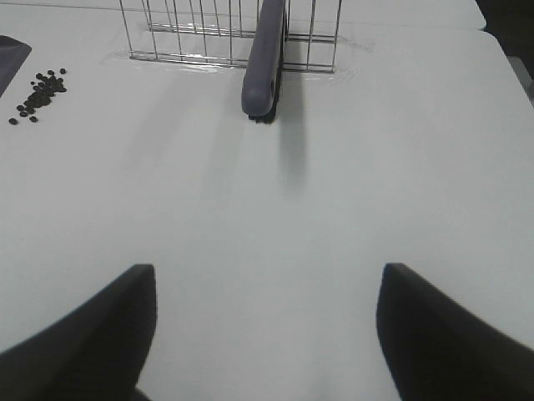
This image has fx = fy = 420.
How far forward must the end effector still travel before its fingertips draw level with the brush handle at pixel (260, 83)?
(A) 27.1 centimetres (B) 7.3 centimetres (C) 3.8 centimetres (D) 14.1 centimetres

(A) 27.1 centimetres

